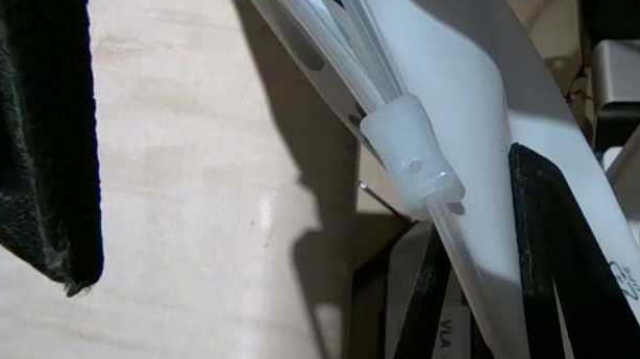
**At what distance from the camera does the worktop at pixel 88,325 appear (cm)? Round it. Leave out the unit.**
30

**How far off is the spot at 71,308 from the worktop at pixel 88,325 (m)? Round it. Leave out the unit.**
0.01

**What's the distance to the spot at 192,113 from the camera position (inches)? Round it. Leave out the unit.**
13

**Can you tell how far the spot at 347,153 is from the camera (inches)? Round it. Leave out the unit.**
12

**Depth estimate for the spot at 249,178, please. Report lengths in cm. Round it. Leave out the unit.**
32

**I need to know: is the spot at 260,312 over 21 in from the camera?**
No

